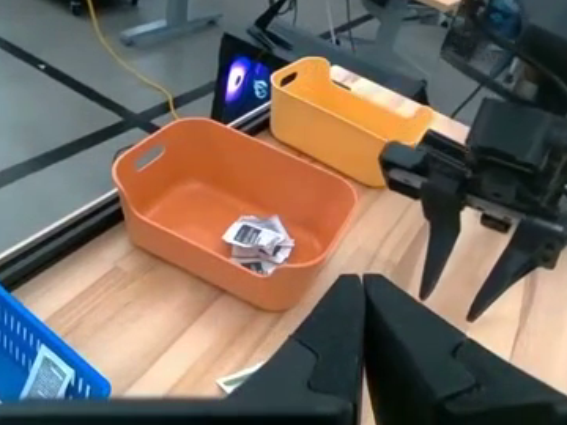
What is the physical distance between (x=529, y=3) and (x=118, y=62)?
8.129 feet

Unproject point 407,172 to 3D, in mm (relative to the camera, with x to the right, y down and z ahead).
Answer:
(92, -30, 372)

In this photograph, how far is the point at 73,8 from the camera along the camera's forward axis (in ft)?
9.13

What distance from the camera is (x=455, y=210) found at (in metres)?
0.35

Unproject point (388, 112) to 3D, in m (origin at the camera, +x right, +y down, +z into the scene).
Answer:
(0.148, -0.141, 0.710)

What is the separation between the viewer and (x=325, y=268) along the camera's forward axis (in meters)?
0.52

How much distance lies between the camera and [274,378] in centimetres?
6.3

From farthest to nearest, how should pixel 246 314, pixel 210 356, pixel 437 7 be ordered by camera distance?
pixel 437 7 > pixel 246 314 > pixel 210 356

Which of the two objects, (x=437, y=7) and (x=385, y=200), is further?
(x=437, y=7)

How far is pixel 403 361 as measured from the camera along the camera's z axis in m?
0.07

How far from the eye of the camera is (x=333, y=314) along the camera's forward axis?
0.273 feet

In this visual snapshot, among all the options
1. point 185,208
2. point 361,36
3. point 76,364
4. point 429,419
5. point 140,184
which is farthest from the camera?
point 361,36

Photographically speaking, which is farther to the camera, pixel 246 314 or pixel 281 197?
pixel 281 197

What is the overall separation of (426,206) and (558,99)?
4.37 inches

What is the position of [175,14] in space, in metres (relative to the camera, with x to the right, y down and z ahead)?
(-0.592, -1.094, 2.856)

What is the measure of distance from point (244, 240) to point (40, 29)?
2.58 m

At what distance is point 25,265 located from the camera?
426 millimetres

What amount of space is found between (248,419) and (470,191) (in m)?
0.35

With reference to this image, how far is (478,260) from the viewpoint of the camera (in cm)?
57.6

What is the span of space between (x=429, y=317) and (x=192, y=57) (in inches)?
110.36

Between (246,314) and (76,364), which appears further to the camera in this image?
(246,314)

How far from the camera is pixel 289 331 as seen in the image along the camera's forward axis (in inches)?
17.64

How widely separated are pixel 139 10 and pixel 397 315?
3.29m
